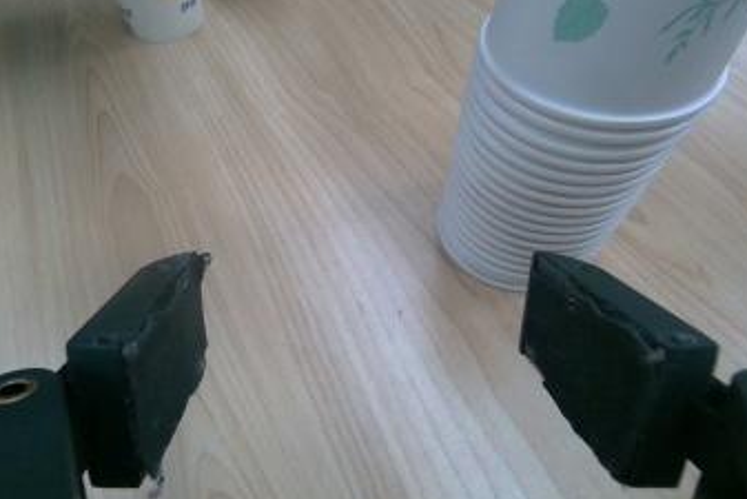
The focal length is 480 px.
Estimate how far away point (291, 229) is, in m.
0.237
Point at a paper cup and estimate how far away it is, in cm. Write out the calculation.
Pixel: (165, 14)
Opposite edges: (125, 16), (202, 16)
Apparent size = 202 - 125 = 77 px
Actual size ~ 5.2 cm
Distance from the camera = focal length * actual size / apparent size = 480 * 5.2 / 77 = 32.4 cm
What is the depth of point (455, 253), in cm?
21.7
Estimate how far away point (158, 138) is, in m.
0.279
